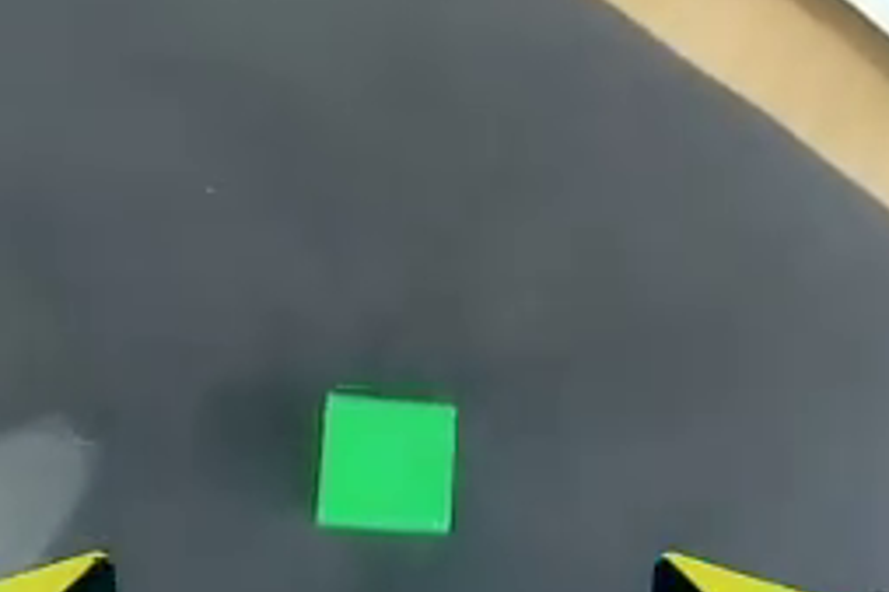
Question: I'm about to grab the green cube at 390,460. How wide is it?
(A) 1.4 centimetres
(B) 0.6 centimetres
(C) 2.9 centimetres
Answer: (C) 2.9 centimetres

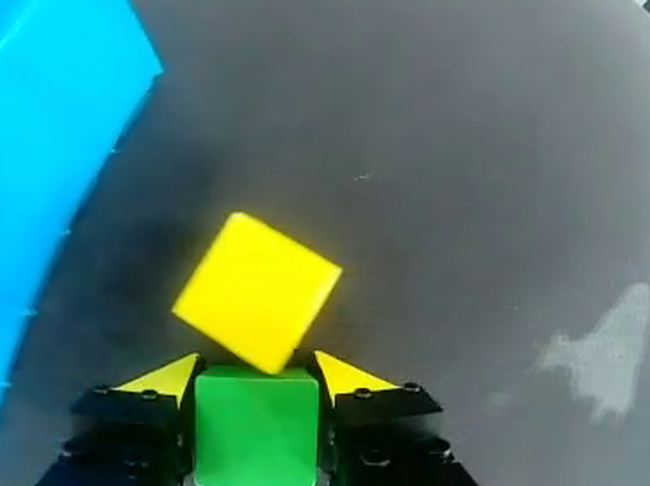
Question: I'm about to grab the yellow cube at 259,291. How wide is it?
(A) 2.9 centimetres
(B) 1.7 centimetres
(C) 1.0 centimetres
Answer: (A) 2.9 centimetres

